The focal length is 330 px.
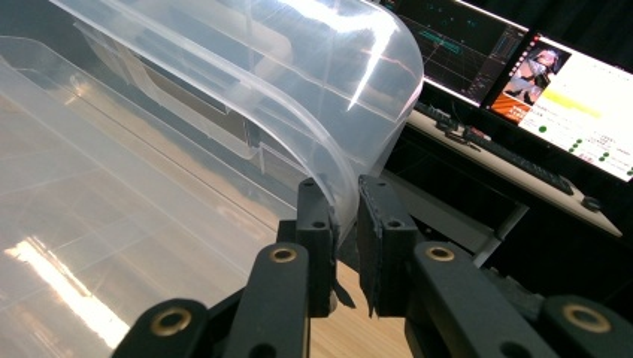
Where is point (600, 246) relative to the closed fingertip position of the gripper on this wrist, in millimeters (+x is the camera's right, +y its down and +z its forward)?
(866, 202, 876)

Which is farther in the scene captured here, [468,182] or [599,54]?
[468,182]

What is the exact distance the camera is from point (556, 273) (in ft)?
6.148

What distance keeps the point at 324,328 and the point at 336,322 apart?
0.065 ft

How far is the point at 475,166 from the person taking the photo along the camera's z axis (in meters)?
1.002

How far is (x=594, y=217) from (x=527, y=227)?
2.884 ft

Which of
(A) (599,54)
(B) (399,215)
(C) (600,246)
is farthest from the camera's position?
(A) (599,54)

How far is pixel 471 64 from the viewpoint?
140.5 centimetres

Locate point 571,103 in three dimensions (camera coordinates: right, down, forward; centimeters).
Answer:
(102.5, -30.3, 129.2)

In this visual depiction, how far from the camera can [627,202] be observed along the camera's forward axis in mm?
1400

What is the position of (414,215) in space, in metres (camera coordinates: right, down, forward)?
(0.511, 0.190, 1.684)

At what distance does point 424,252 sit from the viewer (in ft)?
0.231

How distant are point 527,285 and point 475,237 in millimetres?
731

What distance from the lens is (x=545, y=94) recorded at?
4.328 feet

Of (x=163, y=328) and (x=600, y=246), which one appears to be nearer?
(x=163, y=328)

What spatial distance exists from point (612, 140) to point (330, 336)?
1.505 meters

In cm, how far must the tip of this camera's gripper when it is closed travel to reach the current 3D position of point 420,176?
188.0

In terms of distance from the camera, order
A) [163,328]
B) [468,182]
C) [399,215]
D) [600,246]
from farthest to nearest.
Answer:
[468,182]
[600,246]
[399,215]
[163,328]

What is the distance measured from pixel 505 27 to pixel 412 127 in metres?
0.722

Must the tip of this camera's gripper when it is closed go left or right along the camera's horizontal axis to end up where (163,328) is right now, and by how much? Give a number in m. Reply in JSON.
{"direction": "left", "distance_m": 0.034}

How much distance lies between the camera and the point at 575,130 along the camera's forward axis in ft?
4.291

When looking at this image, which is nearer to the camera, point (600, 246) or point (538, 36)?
point (600, 246)

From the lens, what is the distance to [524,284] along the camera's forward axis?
77.02 inches

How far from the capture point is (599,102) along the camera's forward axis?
49.34 inches

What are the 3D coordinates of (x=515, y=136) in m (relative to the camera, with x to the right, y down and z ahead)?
(0.899, -0.191, 1.451)

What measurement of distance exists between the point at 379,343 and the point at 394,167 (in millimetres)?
1607

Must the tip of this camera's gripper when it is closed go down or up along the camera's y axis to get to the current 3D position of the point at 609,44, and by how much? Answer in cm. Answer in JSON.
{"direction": "up", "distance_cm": 53.2}
